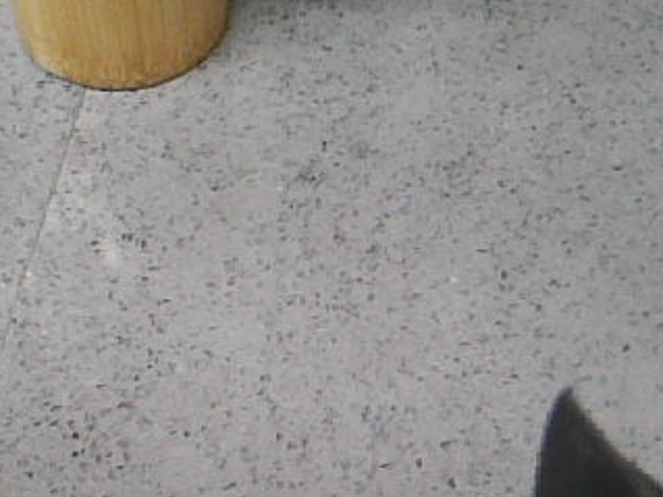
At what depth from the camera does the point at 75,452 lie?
0.29 metres

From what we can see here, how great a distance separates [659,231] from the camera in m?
0.34

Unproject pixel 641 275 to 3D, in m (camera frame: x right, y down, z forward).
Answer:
(0.096, 0.008, 0.333)

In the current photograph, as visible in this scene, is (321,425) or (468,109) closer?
(321,425)

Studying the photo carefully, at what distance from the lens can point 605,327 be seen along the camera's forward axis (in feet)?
1.05

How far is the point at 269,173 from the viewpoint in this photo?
1.137ft

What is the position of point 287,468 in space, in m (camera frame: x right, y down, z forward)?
(-0.012, 0.062, 0.290)

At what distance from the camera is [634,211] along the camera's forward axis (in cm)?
34.7

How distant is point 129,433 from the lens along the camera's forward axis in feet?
0.96

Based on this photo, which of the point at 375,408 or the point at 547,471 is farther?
the point at 375,408

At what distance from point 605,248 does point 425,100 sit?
0.08 m

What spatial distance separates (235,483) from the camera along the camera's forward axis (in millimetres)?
286

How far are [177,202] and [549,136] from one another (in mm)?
131

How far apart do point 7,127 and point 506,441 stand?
0.20 m

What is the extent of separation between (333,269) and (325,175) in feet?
0.12

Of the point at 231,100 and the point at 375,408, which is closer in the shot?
the point at 375,408

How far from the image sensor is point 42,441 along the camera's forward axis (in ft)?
0.95

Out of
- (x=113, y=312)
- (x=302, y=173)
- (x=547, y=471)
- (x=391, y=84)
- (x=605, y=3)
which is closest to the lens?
(x=547, y=471)

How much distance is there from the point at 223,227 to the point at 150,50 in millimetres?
69

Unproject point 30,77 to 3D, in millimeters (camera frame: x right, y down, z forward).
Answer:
(-109, -62, 364)

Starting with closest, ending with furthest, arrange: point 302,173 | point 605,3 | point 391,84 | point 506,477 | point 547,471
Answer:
1. point 547,471
2. point 506,477
3. point 302,173
4. point 391,84
5. point 605,3

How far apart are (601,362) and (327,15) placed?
0.540ft

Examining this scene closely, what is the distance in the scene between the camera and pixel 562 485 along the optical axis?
106mm
